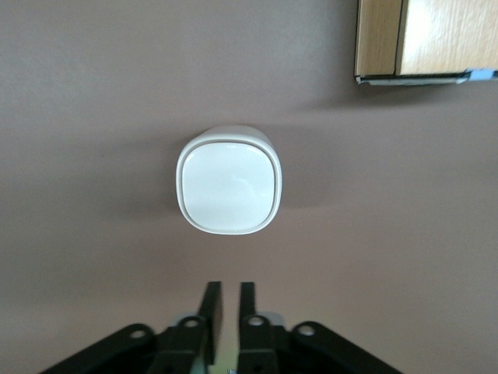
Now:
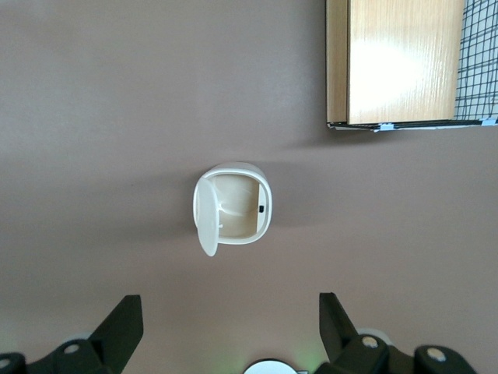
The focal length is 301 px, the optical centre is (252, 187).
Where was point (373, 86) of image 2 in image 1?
[443, 13]
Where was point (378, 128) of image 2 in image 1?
[466, 76]
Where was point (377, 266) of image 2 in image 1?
[402, 256]
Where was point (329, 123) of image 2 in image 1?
[359, 76]
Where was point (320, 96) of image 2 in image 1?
[348, 38]
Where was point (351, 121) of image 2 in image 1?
[403, 70]
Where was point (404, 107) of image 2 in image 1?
[485, 47]
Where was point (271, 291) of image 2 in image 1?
[274, 282]
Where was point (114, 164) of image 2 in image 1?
[78, 127]
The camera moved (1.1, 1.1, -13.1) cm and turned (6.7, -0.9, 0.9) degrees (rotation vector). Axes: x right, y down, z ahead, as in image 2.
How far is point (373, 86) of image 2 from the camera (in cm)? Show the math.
In image 1: (443, 13)
Lens distortion: small
With the camera's turn undone = (443, 13) rotated by (-6.7, 0.9, -0.9) degrees = (436, 53)
Shift in x = 436 - 373 = 63 px
Pixels from centre = 436 - 252 = 184 px
Depth = (focal length · move right - pixels from centre · move ahead) / shift = (301 · 1.1 - 184 · (-13.1)) / 63 = (331.1 - (-2410.4)) / 63 = 2741.5 / 63 = 43.5 cm
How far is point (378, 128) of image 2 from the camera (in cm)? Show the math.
In image 1: (466, 76)
Lens distortion: small
With the camera's turn undone = (466, 76) rotated by (-6.7, 0.9, -0.9) degrees = (464, 110)
Shift in x = 464 - 378 = 86 px
Pixels from centre = 464 - 252 = 212 px
Depth = (focal length · move right - pixels from centre · move ahead) / shift = (301 · 1.1 - 212 · (-13.1)) / 86 = (331.1 - (-2777.2)) / 86 = 3108.3 / 86 = 36.1 cm
